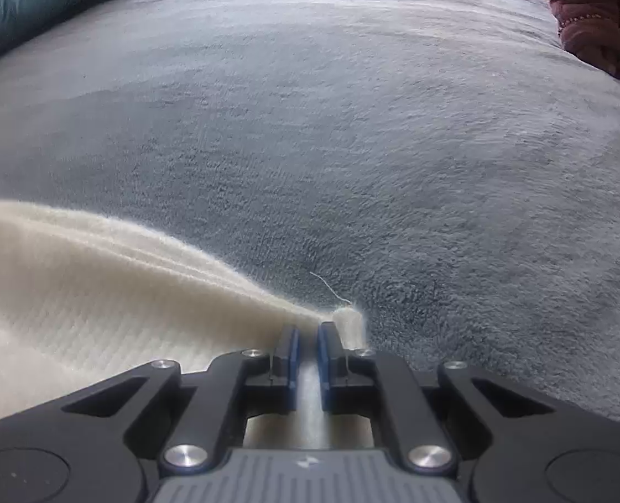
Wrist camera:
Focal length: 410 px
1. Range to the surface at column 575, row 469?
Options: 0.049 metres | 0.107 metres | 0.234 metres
0.049 metres
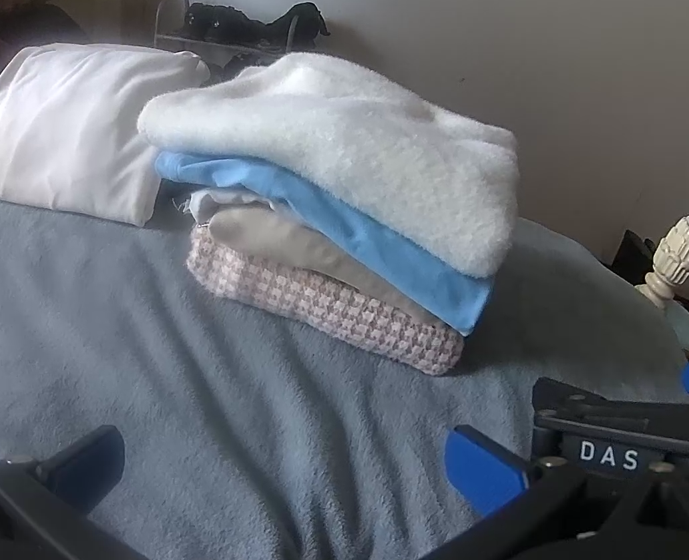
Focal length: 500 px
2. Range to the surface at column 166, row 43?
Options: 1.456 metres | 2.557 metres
1.456 metres
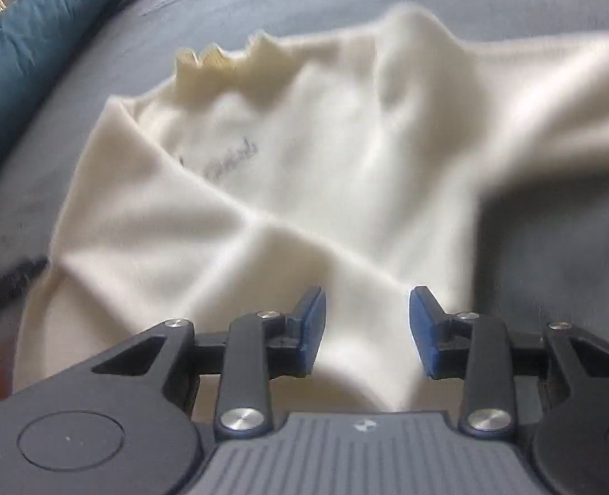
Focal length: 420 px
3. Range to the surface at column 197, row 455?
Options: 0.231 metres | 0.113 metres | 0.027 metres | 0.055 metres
0.055 metres
